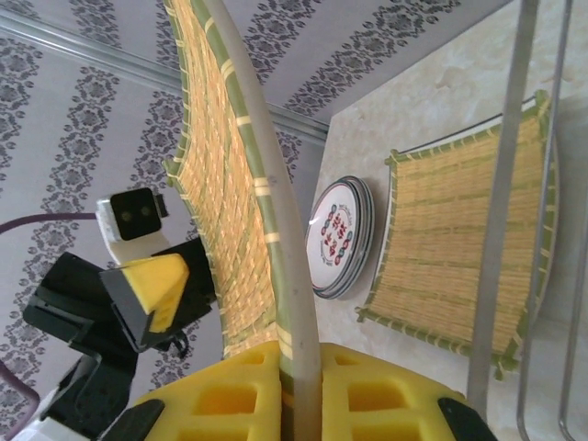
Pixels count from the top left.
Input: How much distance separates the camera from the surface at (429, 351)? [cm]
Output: It's about 37.7 centimetres away.
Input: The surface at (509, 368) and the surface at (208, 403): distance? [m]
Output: Best guess: 0.247 metres.
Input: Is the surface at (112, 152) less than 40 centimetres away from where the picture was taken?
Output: No
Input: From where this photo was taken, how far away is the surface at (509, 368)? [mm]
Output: That's 245 millimetres.
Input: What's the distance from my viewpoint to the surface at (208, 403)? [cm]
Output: It's about 7.2 centimetres away.
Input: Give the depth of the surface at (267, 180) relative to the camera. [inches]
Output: Roughly 3.1 inches from the viewpoint.
